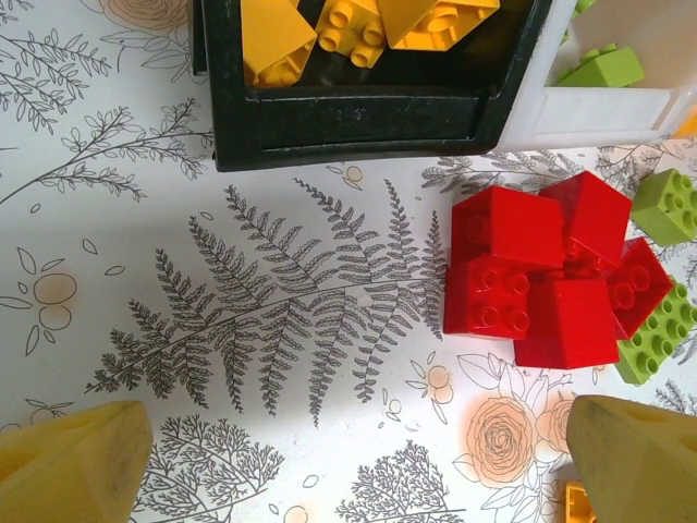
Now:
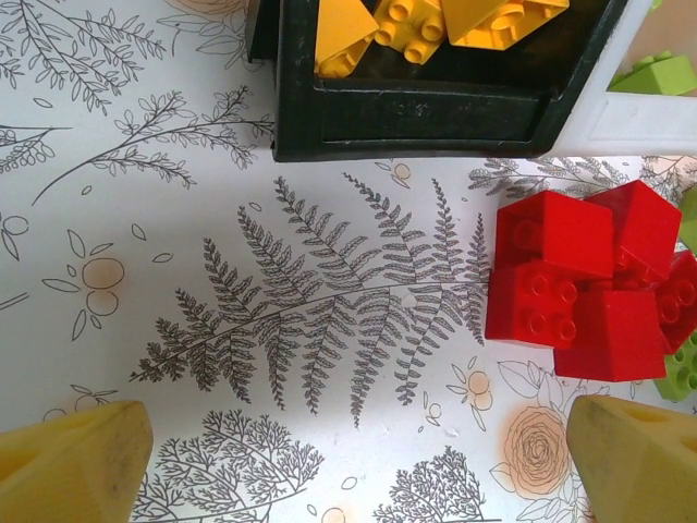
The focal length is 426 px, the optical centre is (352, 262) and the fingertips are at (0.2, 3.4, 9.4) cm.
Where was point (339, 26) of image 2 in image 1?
[276, 36]
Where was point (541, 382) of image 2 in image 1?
[501, 373]
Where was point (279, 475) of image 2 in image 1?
[239, 477]
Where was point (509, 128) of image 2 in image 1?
[451, 127]
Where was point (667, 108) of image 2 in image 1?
[609, 100]
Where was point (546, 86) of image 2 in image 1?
[484, 85]
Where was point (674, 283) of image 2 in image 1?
[628, 270]
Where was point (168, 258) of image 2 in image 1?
[120, 271]
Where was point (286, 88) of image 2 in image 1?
[218, 101]
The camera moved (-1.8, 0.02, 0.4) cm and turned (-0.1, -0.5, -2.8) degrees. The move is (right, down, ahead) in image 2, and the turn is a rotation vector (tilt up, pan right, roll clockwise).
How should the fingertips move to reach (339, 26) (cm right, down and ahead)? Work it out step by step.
Match in image 1: (276, 36)
Lens distortion: small
Without the rotation = (276, 36) rotated by (0.1, 0.5, 2.8) degrees = (291, 32)
Shift in x = 291 - 339 = -48 px
Pixels from centre = 291 - 352 = -61 px
Depth = (focal length * move right - pixels from centre * move ahead) / shift = (426 * (-1.8) - (-61) * 0.4) / (-48) = (-766.8 - (-24.4)) / (-48) = -742.4 / (-48) = 15.5 cm
Right of the camera = (x - centre x) * depth / focal length = (339 - 352) * 15.5 / 426 = -0.5 cm
Down from the camera = (y - centre y) * depth / focal length = (26 - 262) * 15.5 / 426 = -8.6 cm
From the fingertips = (right, down, depth) - fingertips = (-0.5, -8.6, 15.5) - (0.2, 3.4, 9.4) = (-0.7, -12.0, 6.1) cm
Is that point where the fingertips would close? no
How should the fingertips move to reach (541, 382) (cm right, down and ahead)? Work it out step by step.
Match in image 1: (501, 373)
Lens distortion: small
Without the rotation = (501, 373) rotated by (0.1, 0.5, 2.8) degrees = (500, 380)
Shift in x = 500 - 541 = -41 px
Pixels from centre = 500 - 352 = 148 px
Depth = (focal length * move right - pixels from centre * move ahead) / shift = (426 * (-1.8) - 148 * 0.4) / (-41) = (-766.8 - 59.2) / (-41) = -826 / (-41) = 20.1 cm
Right of the camera = (x - centre x) * depth / focal length = (541 - 352) * 20.1 / 426 = 8.9 cm
Down from the camera = (y - centre y) * depth / focal length = (382 - 262) * 20.1 / 426 = 5.7 cm
From the fingertips = (right, down, depth) - fingertips = (8.9, 5.7, 20.1) - (0.2, 3.4, 9.4) = (8.7, 2.3, 10.7) cm
Is that point where the fingertips would close? no
